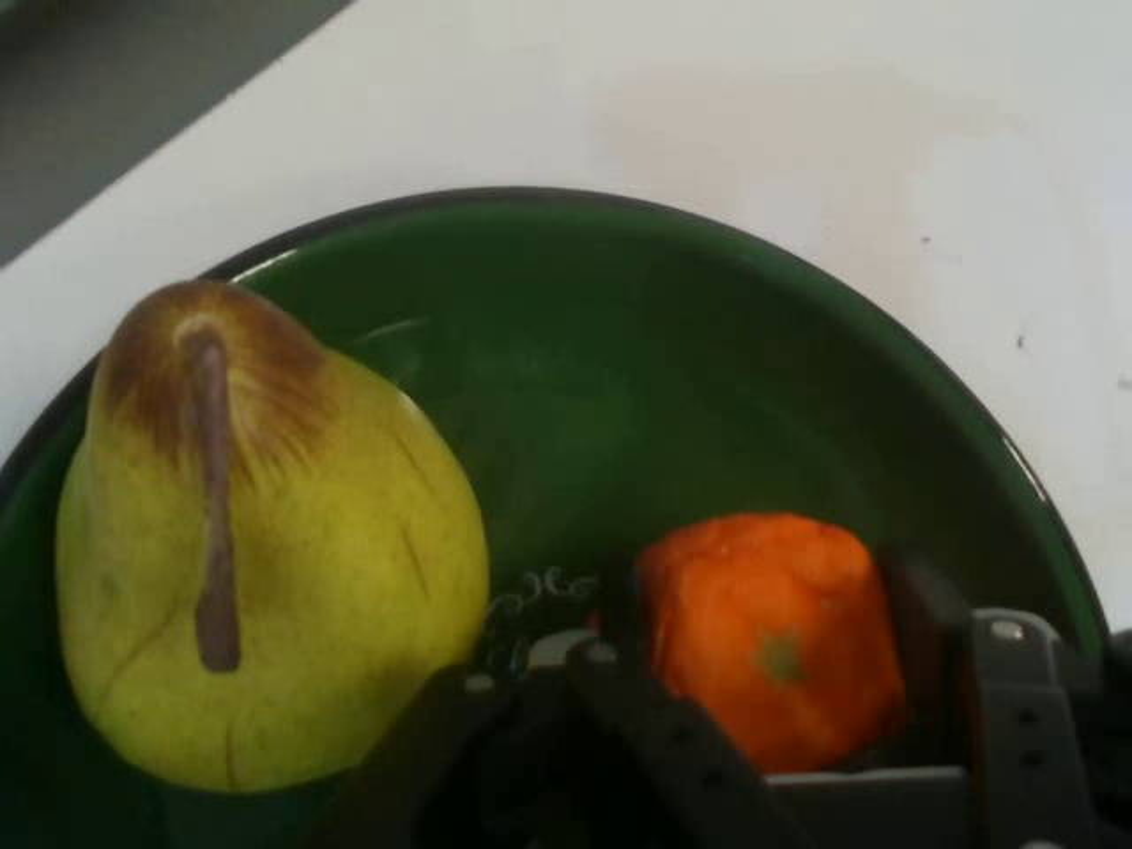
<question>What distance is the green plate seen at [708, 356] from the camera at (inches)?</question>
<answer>The green plate seen at [708, 356] is at a depth of 9.9 in.</answer>
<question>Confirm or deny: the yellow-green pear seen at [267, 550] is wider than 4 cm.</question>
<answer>yes</answer>
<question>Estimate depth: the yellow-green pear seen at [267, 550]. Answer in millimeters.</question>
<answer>Relative to the camera, the yellow-green pear seen at [267, 550] sits at a depth of 150 mm.</answer>
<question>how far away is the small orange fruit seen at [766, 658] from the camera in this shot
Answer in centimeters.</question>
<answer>Measured from the camera, the small orange fruit seen at [766, 658] is 16.1 cm away.</answer>
